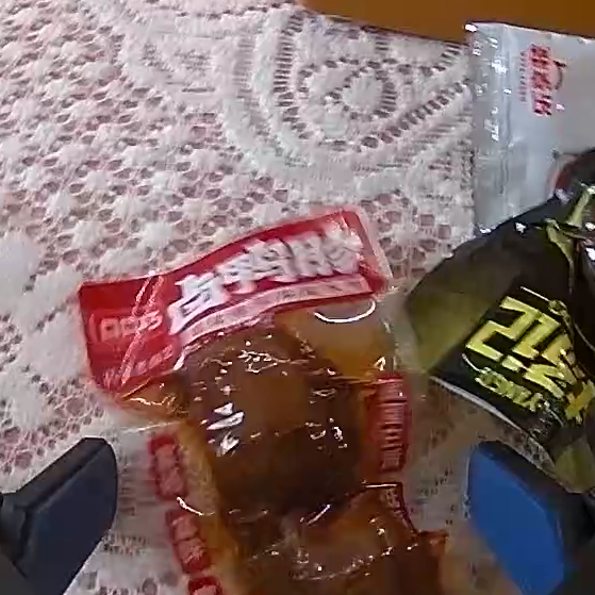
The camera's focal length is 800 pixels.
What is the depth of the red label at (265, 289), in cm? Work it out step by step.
True size ≈ 6.5 cm
Opposite edges: (86, 344), (382, 254)
Size in the image = √((382 - 86)² + (344 - 254)²) = 309 px
Distance from the camera = focal length · true size / size in the image = 800 · 6.5 / 309 = 16.8 cm
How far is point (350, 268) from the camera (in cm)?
15.6
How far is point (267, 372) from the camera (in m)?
0.146
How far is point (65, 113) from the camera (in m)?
0.204
